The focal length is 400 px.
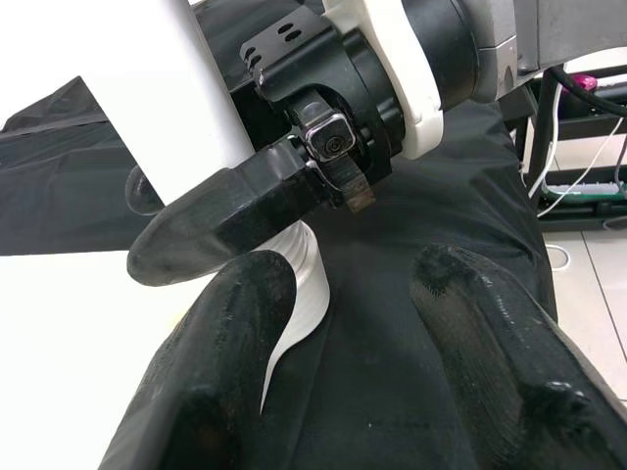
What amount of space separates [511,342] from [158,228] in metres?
0.09

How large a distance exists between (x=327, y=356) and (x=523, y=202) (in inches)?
4.70

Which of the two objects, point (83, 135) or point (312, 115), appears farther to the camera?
point (83, 135)

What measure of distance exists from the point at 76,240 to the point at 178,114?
17.7 centimetres

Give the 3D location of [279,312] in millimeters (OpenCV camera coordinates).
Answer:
(-8, 17, 90)

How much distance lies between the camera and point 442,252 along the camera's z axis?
3.58 inches

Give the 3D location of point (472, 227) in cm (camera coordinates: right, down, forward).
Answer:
(7.2, -0.4, 18.4)

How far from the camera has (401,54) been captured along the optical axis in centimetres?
10.8

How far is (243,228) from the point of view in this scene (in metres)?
0.11

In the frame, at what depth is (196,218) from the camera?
0.347 feet

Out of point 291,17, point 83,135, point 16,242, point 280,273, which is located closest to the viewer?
point 280,273

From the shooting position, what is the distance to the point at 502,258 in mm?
174

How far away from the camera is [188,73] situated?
10.5 cm

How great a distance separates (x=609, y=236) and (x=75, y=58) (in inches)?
40.57

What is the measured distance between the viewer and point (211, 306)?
0.07m

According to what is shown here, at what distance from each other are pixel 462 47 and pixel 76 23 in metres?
0.10

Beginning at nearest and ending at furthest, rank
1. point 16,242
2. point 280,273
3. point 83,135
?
point 280,273 < point 16,242 < point 83,135

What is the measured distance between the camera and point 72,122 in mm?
442

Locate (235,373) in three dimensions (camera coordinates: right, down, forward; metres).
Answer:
(-0.013, 0.022, 0.063)

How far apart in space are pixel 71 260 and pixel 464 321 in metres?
0.23

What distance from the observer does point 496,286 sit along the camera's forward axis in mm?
70

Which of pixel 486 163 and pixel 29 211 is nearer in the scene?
pixel 486 163
